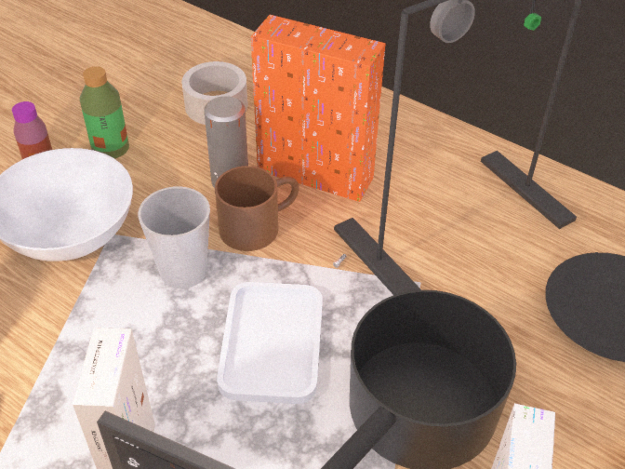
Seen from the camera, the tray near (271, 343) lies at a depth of 96.9 cm.
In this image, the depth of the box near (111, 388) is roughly 72.6 cm.
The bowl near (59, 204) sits 111.8 cm from the camera.
